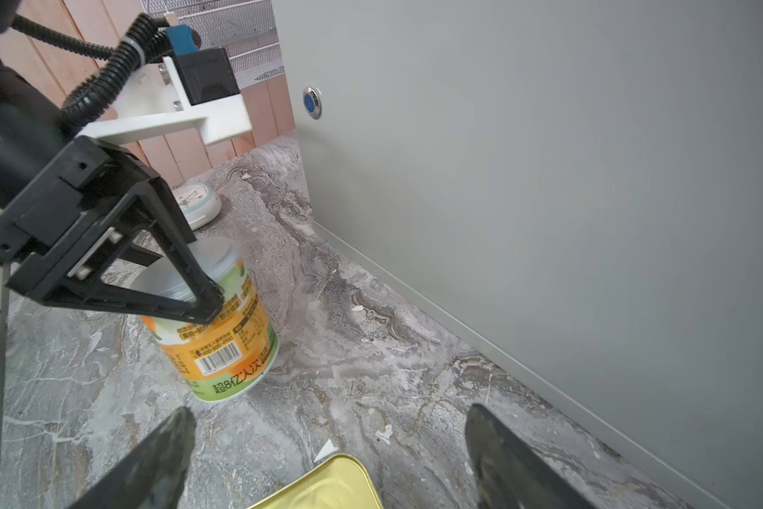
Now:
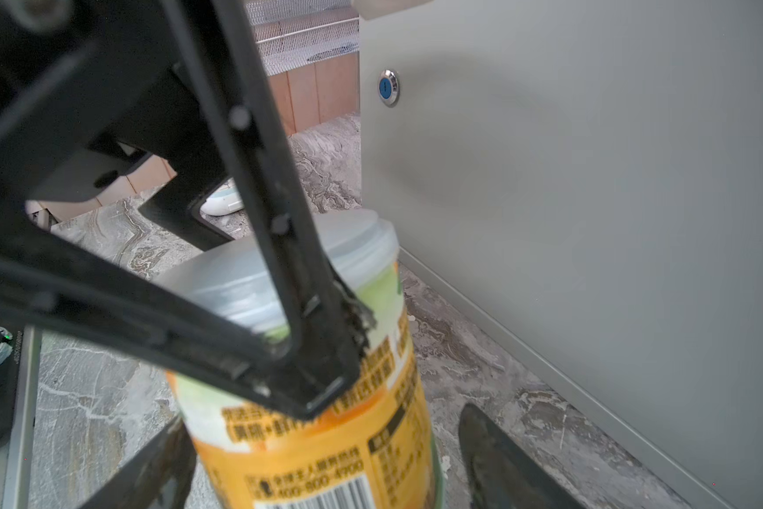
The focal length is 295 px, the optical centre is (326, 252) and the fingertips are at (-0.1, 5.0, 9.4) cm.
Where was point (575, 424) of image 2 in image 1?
[499, 380]
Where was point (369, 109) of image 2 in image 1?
[301, 122]
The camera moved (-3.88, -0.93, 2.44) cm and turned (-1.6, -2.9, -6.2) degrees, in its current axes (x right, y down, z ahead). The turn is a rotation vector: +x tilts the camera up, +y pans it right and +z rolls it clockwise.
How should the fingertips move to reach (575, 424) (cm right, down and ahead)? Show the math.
Match in image 1: (499, 380)
Lens distortion: small
Without the rotation = (499, 380) rotated by (1.6, 2.9, 6.2) degrees = (502, 393)
Disparity in x = 502 - 575 = -73 px
Pixels from centre = 502 - 326 = 176 px
Depth = (focal length * move right - pixels from centre * move ahead) / disparity = (295 * (-3.88) - 176 * 2.44) / (-73) = (-1144.6 - 429.44) / (-73) = -1574.04 / (-73) = 21.6 cm
Right of the camera ≈ 18.4 cm
Down from the camera ≈ 11.9 cm
From the fingertips = (right, down, depth) - fingertips = (18.4, 11.9, 21.6) - (-0.1, 5.0, 9.4) = (18.5, 6.9, 12.2) cm
If I closed now, would that point be between the fingertips? no
